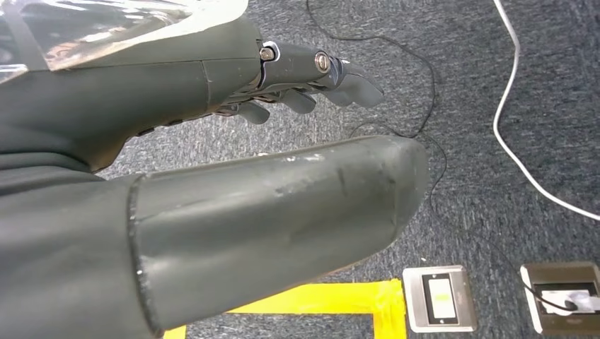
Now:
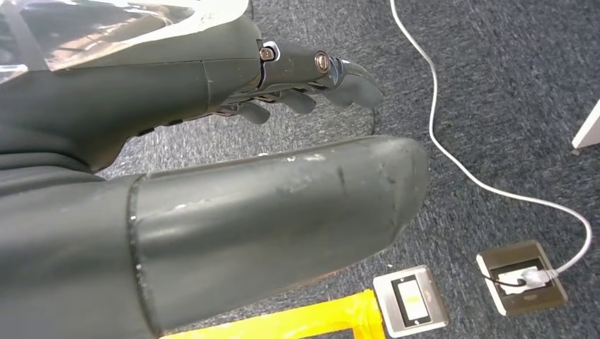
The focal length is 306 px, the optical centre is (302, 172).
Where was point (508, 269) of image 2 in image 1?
[554, 287]
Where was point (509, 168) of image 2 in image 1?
[579, 179]
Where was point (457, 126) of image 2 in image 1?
[526, 123]
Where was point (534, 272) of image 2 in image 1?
[585, 296]
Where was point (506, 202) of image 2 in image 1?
[568, 216]
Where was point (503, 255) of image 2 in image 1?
[551, 272]
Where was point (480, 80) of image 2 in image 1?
[565, 74]
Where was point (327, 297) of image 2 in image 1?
[352, 279]
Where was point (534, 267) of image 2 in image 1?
[586, 291]
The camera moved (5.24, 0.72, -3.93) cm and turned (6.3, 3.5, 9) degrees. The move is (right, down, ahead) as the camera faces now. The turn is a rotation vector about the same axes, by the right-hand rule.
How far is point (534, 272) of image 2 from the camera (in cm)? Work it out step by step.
Match in image 1: (585, 296)
Lens distortion: small
Without the rotation = (585, 296) rotated by (-6.3, -3.5, -9) degrees = (581, 284)
Shift in x = 581 - 534 = 47 px
Pixels from centre = 581 - 302 = 279 px
Depth = (focal length × move right - pixels from centre × move ahead) / shift = (306 × 5.24 - 279 × (-3.93)) / 47 = (1603.44 - (-1096.47)) / 47 = 2699.91 / 47 = 57.4 cm
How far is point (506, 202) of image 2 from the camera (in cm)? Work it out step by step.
Match in image 1: (568, 216)
Lens distortion: small
Without the rotation = (568, 216) rotated by (-6.3, -3.5, -9) degrees = (546, 208)
Shift in x = 546 - 506 = 40 px
Pixels from centre = 546 - 302 = 244 px
Depth = (focal length × move right - pixels from centre × move ahead) / shift = (306 × 5.24 - 244 × (-3.93)) / 40 = (1603.44 - (-958.92)) / 40 = 2562.36 / 40 = 64.1 cm
